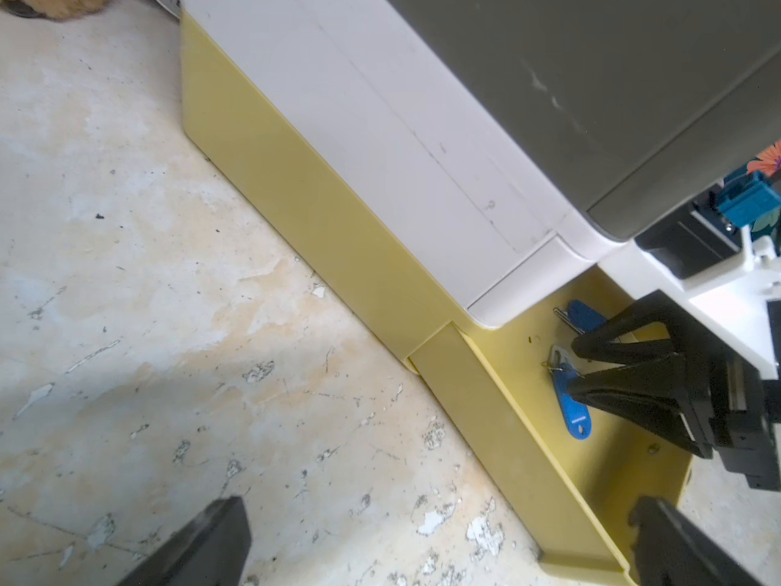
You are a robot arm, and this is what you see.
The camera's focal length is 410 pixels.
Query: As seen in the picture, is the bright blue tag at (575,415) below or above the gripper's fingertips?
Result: Above
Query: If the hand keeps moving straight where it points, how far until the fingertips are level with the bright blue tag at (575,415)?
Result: Approximately 0.144 m
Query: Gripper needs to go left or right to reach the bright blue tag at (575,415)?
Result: Right
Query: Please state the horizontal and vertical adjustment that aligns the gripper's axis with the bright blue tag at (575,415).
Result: 0.085 m to the right, 0.106 m down
